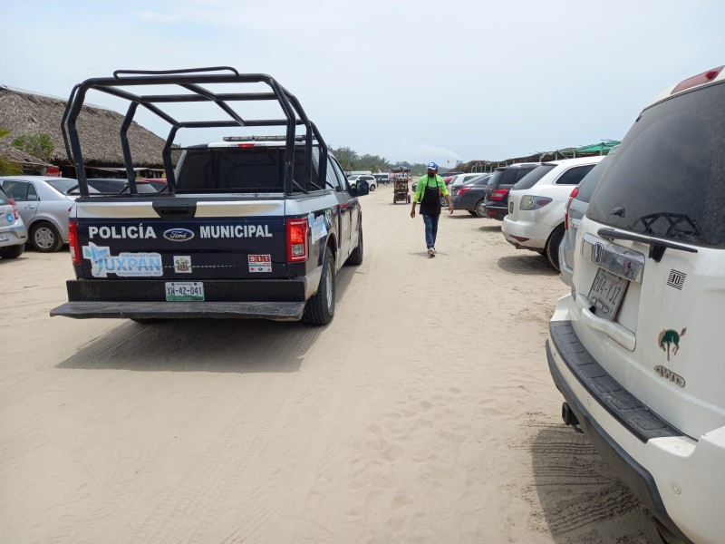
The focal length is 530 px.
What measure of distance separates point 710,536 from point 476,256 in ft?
29.1

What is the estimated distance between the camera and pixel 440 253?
419 inches

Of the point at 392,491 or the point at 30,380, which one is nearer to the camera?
the point at 392,491

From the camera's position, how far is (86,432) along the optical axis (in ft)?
11.5

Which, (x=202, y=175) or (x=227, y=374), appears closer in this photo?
(x=227, y=374)

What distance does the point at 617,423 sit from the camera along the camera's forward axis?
6.77 feet

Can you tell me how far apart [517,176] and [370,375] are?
33.3ft

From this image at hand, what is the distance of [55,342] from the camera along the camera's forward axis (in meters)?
5.32

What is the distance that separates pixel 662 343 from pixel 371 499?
166 centimetres

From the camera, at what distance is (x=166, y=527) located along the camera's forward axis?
2623mm

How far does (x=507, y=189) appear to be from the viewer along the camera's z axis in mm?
12852

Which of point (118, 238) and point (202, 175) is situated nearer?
point (118, 238)

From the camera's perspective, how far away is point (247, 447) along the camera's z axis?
3.35 meters

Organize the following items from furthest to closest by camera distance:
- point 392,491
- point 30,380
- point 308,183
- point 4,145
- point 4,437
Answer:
point 4,145 > point 308,183 > point 30,380 > point 4,437 > point 392,491

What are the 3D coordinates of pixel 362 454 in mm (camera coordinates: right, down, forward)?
(-3, 1117, 3250)

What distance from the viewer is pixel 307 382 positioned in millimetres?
4312

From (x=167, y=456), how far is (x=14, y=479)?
817 millimetres

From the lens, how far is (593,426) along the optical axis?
2264 millimetres

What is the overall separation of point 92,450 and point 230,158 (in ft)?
13.7

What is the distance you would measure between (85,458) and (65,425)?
522 millimetres

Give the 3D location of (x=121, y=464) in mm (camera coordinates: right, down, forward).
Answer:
(-1431, 1145, 3158)

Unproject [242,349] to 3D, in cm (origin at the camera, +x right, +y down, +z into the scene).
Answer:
(-114, 74, 505)

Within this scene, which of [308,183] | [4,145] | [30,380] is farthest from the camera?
[4,145]
